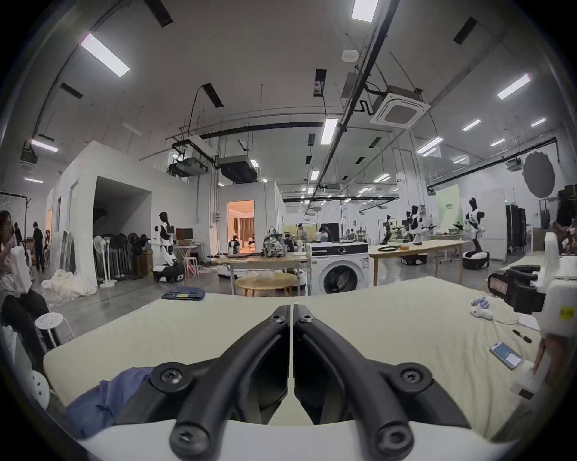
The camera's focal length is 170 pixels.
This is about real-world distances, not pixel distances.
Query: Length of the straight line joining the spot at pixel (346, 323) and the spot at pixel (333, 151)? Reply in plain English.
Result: The spot at pixel (346, 323) and the spot at pixel (333, 151) are 561.7 centimeters apart.
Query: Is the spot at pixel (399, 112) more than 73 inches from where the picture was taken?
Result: Yes.
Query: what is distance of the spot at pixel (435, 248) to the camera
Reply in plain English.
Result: The z-distance from the camera to the spot at pixel (435, 248) is 153.0 centimeters.
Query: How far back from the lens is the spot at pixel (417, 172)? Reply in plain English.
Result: Along the camera's viewing axis, the spot at pixel (417, 172) is 551.8 centimeters out.
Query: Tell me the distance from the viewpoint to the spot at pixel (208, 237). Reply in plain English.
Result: The depth of the spot at pixel (208, 237) is 579.1 centimeters.
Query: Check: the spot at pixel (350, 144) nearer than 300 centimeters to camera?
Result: No.
